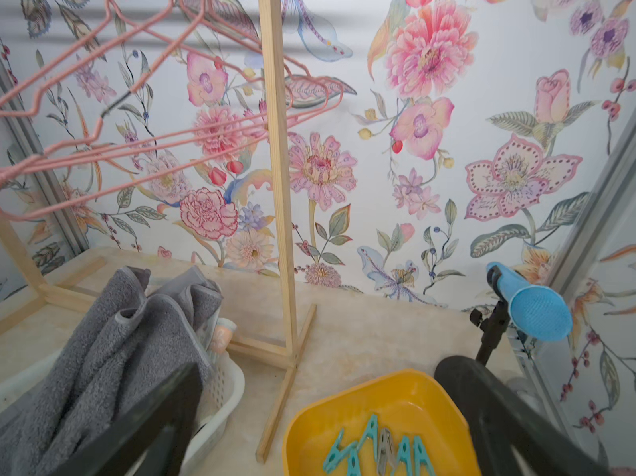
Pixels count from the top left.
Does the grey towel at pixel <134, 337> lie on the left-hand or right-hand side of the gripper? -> The grey towel at pixel <134, 337>? left.
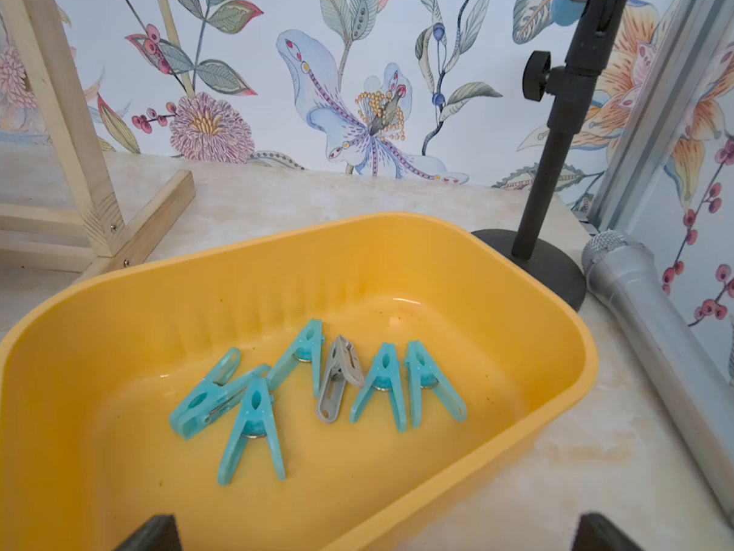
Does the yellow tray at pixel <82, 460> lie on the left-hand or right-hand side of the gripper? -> The yellow tray at pixel <82, 460>? left.
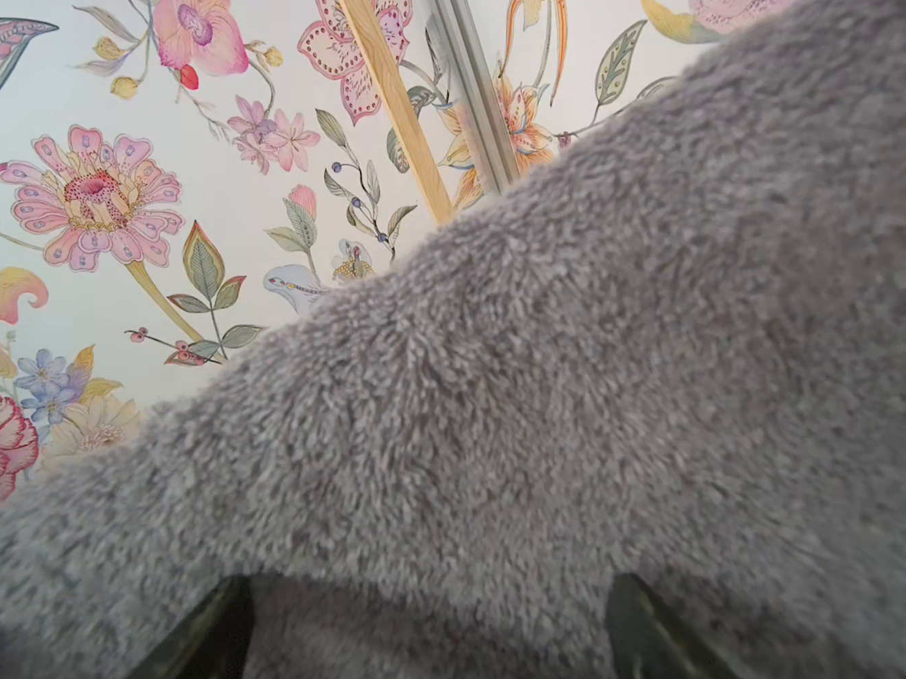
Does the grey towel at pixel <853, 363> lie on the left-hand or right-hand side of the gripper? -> The grey towel at pixel <853, 363>? right.
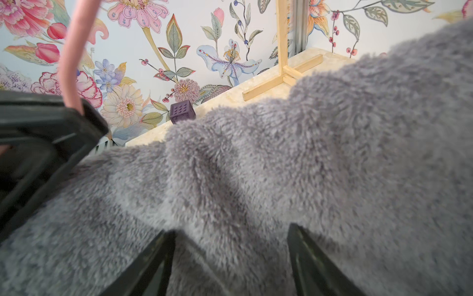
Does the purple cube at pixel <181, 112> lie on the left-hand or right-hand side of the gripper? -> The purple cube at pixel <181, 112>? left.
